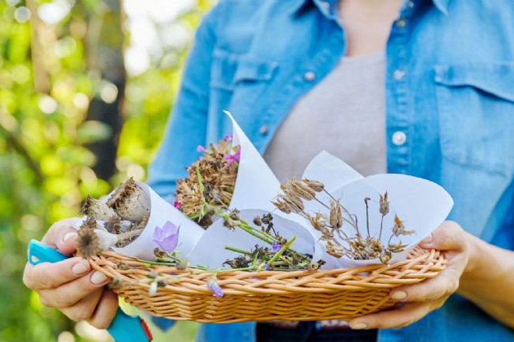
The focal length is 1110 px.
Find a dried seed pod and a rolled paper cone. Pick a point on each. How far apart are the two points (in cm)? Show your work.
Dried seed pod: pixel (129, 201), depth ≈ 105.8 cm
Rolled paper cone: pixel (159, 220), depth ≈ 103.0 cm
Gap in the image plane ≈ 3.6 cm
Depth gap = 105.8 − 103.0 = 2.8 cm
Straight-line distance = √(gap in the image plane² + depth gap²) = √(3.6² + 2.8²) = 4.6 cm
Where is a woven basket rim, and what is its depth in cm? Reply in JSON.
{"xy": [267, 278], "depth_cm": 97.6}
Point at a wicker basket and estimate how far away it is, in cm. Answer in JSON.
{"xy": [265, 288], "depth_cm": 96.8}
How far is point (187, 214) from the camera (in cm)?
107.2
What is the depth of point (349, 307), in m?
1.032
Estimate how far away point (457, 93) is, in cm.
122.5
